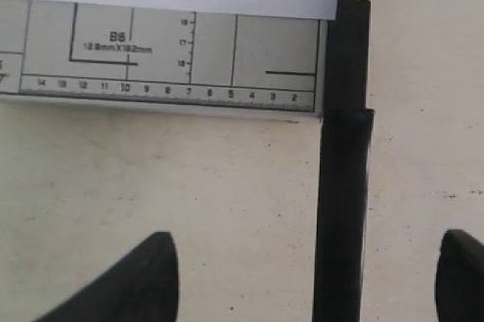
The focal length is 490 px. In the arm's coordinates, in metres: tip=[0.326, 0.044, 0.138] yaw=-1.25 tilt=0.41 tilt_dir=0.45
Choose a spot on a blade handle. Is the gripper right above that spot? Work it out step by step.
Blade handle: pixel (342, 246)
Spot straight below the gripper: (314, 227)
Offset right in the picture ≈ 0.011 m
Offset up in the picture ≈ -0.006 m
Picture right, in the arm's axes = (cos(yaw), sin(yaw)) = (cos(-1.25), sin(-1.25)) = (0.315, -0.949)
Picture up, in the arm's axes = (-sin(yaw), cos(yaw)) = (0.949, 0.315)
Move = offset right × picture right + offset up × picture up = 0.011 × (0.315, -0.949) + (-0.006) × (0.949, 0.315) = (-0.002, -0.012) m
Target = tip + move = (0.326, 0.044) + (-0.002, -0.012) = (0.324, 0.032) m
Distance to move = √((-0.002)² + (-0.012)²) = 0.012 m
Lined up (within 0.02 m)? 0.012 < 0.02, so yes
